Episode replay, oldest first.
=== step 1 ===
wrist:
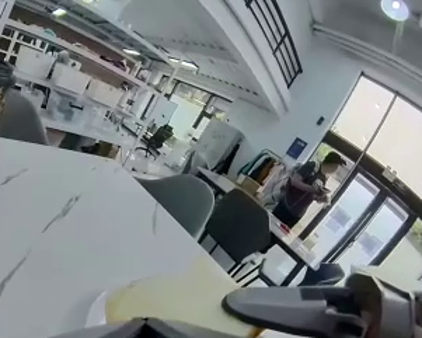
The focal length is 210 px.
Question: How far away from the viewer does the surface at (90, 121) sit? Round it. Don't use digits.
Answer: two hundred thirty-nine centimetres

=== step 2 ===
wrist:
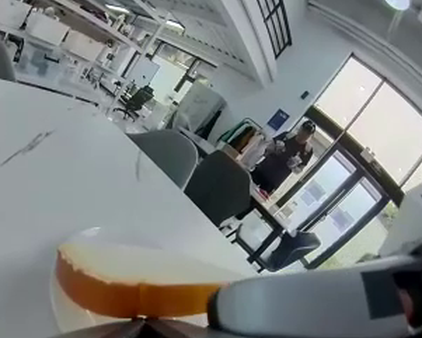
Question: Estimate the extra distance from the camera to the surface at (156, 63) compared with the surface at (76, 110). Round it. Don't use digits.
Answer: five hundred five centimetres

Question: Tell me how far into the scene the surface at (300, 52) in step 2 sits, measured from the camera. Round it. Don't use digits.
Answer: four hundred seventy-nine centimetres

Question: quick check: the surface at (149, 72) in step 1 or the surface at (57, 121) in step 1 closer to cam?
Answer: the surface at (57, 121) in step 1

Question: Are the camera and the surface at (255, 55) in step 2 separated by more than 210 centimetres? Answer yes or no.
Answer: yes

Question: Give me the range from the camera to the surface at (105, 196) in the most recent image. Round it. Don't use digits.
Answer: twenty-four centimetres

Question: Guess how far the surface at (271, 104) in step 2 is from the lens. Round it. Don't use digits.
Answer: four hundred eighty-five centimetres

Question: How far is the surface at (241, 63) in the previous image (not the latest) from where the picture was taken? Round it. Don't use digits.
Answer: three hundred fifty-nine centimetres

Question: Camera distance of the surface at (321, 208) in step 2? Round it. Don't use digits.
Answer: four hundred fifty-three centimetres

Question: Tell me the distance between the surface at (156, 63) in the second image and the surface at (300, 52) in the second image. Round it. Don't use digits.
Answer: three hundred forty-eight centimetres

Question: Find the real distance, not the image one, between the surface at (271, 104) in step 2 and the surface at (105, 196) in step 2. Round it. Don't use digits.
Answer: five hundred four centimetres

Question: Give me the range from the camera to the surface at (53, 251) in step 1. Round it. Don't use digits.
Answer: twenty-two centimetres

